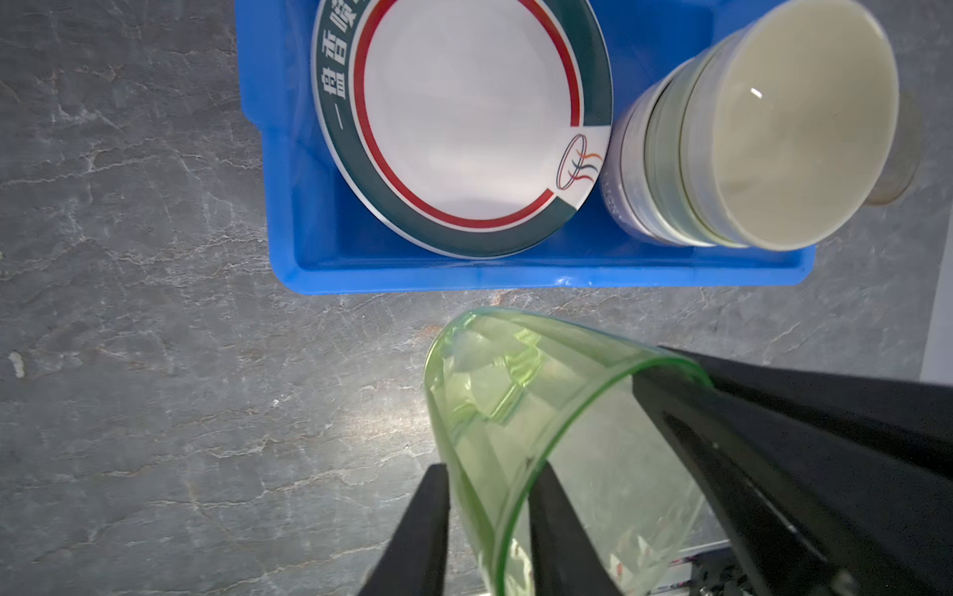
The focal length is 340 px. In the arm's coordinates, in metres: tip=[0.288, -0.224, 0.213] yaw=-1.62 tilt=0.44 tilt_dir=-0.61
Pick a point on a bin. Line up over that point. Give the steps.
Bin: pixel (515, 281)
Where the gripper would land: (479, 487)
Offset right in the image ≈ 0.049 m
Offset up in the image ≈ 0.047 m
Image right, in the arm's axes = (cos(yaw), sin(yaw)) = (cos(-1.62), sin(-1.62)) = (-0.049, -0.999)
Image up, in the arm's axes = (-sin(yaw), cos(yaw)) = (0.999, -0.049)
Move = offset right × image right + offset up × image up = 0.049 × (-0.049, -0.999) + 0.047 × (0.999, -0.049) = (0.045, -0.051) m
Goal = tip + move = (0.288, -0.224) + (0.045, -0.051) = (0.333, -0.275) m
Length of the move = √(0.045² + (-0.051)²) = 0.068 m
Lined up before moving (within 0.02 m)? 0.068 ≥ 0.02, so no
